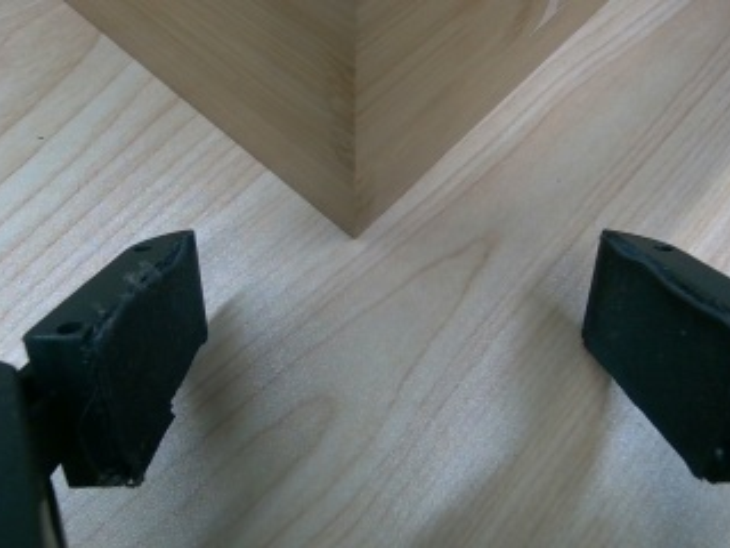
Q1. How far away does the spot at pixel (297, 480) sit from the point where this was shot?
A1. roughly 9.0 centimeters

Q2. please estimate depth for the spot at pixel (169, 67)
A2. roughly 11.7 centimeters

Q3. depth from camera for the spot at pixel (525, 176)
A3. roughly 11.8 centimeters

Q4. Which lies at a shorter distance from the camera: the spot at pixel (427, 341) or the spot at pixel (728, 341)?
A4. the spot at pixel (728, 341)

Q5. how far apart the spot at pixel (297, 480) and the spot at pixel (525, 176)
A5. roughly 8.4 centimeters

Q6. Where along the depth axis is the spot at pixel (468, 407), counting from the camera?
A6. roughly 9.6 centimeters

